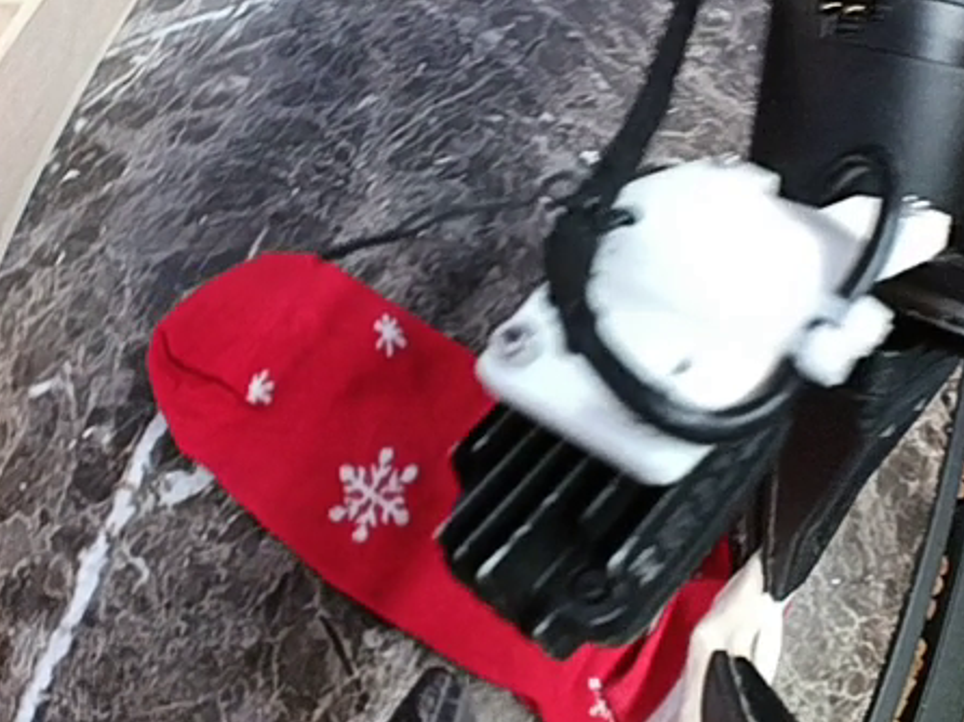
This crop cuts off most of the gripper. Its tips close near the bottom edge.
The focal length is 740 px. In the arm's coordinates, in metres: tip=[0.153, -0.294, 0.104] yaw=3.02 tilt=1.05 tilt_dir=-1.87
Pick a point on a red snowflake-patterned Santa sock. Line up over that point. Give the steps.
Red snowflake-patterned Santa sock: pixel (327, 407)
Spot straight below the gripper: (477, 717)
Error right in the picture: about -0.046 m
Error up in the picture: about 0.080 m
Picture right, in the arm's axes = (cos(yaw), sin(yaw)) = (cos(3.02), sin(3.02)) = (-0.993, 0.121)
Picture up, in the arm's axes = (-sin(yaw), cos(yaw)) = (-0.121, -0.993)
Move = error right * picture right + error up * picture up = -0.046 * (-0.993, 0.121) + 0.080 * (-0.121, -0.993) = (0.036, -0.085) m
Target = tip + move = (0.153, -0.294) + (0.036, -0.085) = (0.189, -0.379) m
Length of the move = sqrt(0.036^2 + (-0.085)^2) = 0.092 m
Already lined up (within 0.02 m)? 0.092 >= 0.02, so no
